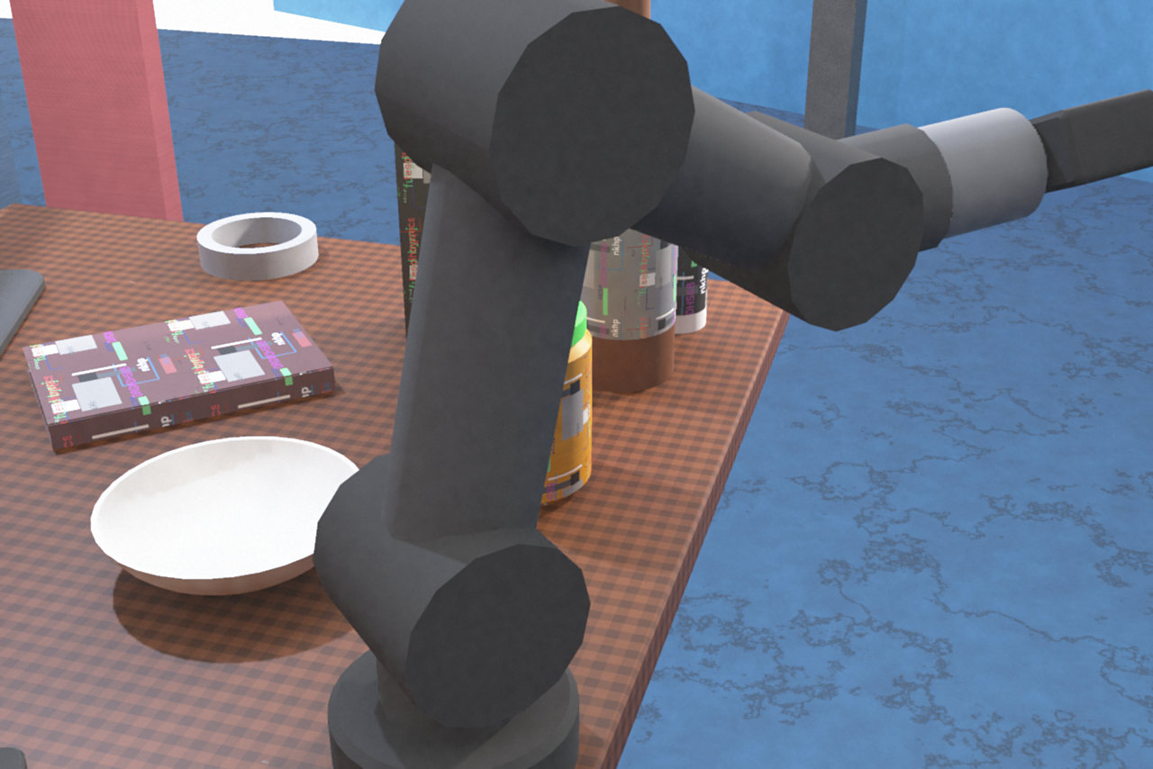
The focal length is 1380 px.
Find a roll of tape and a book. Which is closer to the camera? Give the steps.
Roll of tape: at (258, 258), depth ~ 113.4 cm
Book: at (174, 373), depth ~ 94.6 cm
Depths: 94.6 < 113.4
Closer to the camera: book
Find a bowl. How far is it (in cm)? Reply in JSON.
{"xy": [221, 513], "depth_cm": 81.2}
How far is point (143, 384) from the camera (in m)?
0.93
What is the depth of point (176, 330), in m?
1.01
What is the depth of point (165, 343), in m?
0.99
